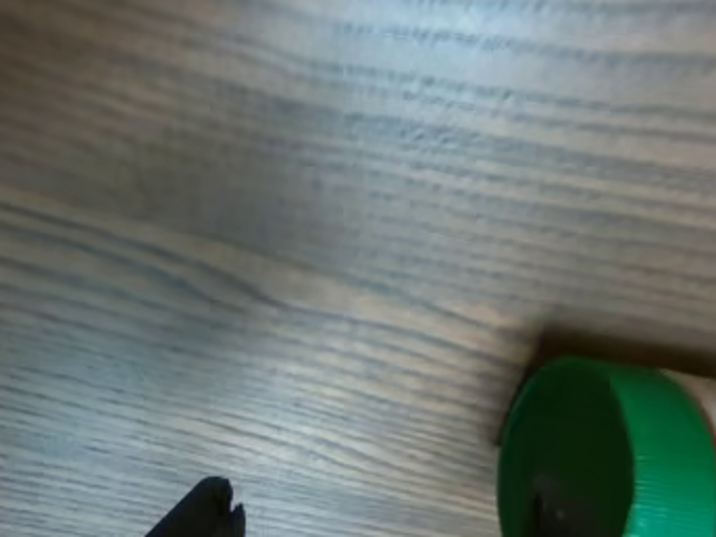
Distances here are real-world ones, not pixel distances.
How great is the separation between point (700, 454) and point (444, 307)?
0.075 m

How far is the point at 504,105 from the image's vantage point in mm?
178

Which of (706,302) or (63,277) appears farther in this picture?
(706,302)

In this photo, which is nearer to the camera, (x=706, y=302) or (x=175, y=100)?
(x=175, y=100)

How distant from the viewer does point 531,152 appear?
0.183 meters

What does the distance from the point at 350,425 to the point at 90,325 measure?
82mm

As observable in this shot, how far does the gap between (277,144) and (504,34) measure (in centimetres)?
6.4

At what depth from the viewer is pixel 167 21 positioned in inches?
6.25

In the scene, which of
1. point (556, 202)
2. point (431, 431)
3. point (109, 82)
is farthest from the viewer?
point (431, 431)

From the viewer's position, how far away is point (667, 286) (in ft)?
0.673

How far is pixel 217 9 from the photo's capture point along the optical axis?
159 mm

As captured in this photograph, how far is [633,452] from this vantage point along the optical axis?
0.507 feet

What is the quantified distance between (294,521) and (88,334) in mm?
90

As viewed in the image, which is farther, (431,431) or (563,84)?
(431,431)

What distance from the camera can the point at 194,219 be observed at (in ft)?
0.581

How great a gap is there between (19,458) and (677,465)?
17.8 cm

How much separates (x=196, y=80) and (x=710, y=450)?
0.152m

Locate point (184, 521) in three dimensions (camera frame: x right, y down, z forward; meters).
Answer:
(-0.020, 0.029, 0.077)

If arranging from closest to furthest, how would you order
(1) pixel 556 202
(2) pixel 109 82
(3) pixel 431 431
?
(2) pixel 109 82, (1) pixel 556 202, (3) pixel 431 431

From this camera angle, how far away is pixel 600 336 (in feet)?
0.683

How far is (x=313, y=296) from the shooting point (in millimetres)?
190

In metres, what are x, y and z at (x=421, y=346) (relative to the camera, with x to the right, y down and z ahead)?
(0.019, 0.023, 0.201)

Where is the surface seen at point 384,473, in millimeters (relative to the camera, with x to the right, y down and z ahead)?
(8, 66, 216)
